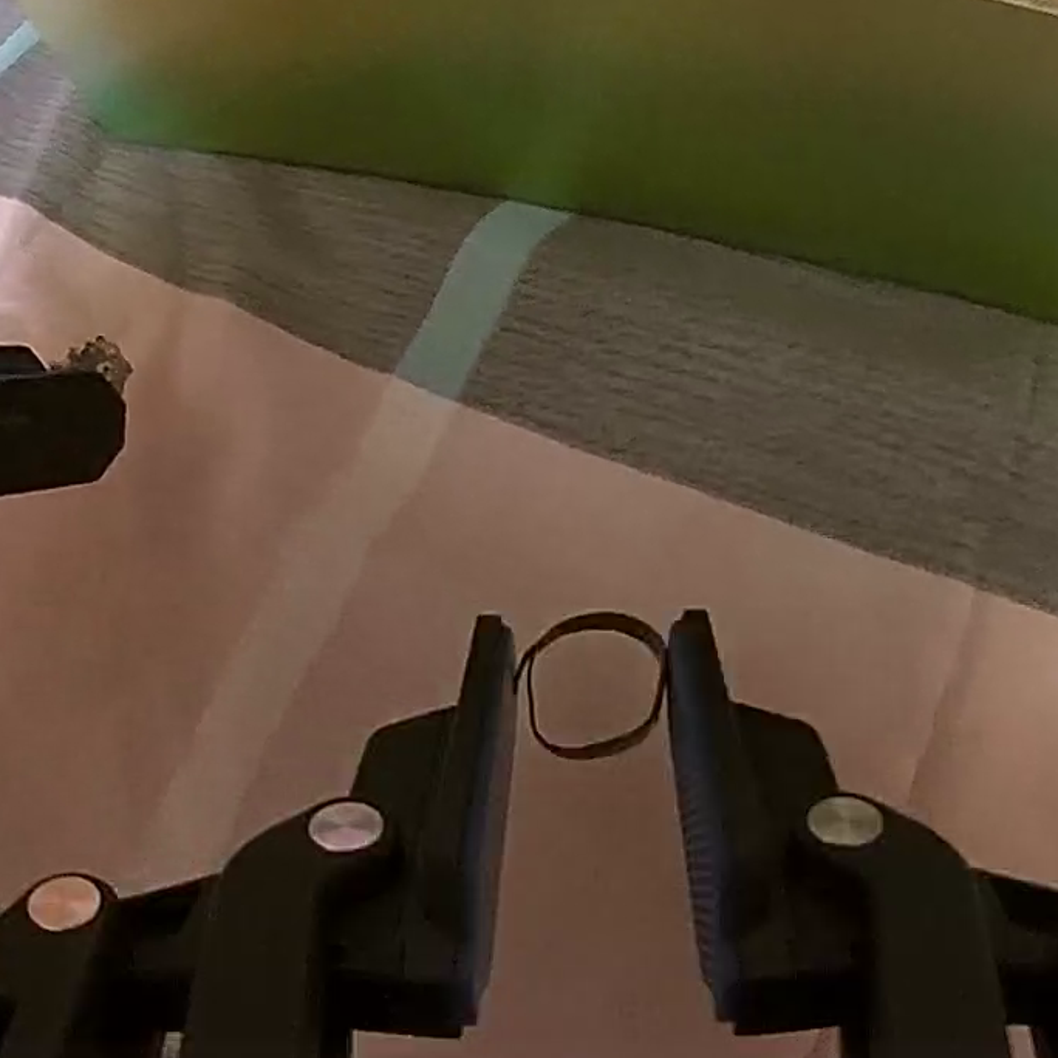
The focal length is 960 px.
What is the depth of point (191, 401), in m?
0.180
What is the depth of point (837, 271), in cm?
17.5
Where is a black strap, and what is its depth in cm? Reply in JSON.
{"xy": [591, 621], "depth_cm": 15.1}
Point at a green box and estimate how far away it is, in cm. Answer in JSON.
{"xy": [1038, 160], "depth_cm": 13.2}
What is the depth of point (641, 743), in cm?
14.1
